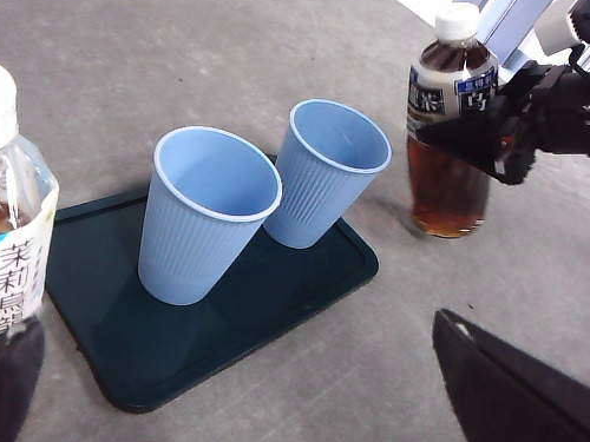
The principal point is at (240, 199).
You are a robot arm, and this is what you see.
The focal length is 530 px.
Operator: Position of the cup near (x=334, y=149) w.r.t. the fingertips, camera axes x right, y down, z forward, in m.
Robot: 0.078, -0.073, 0.329
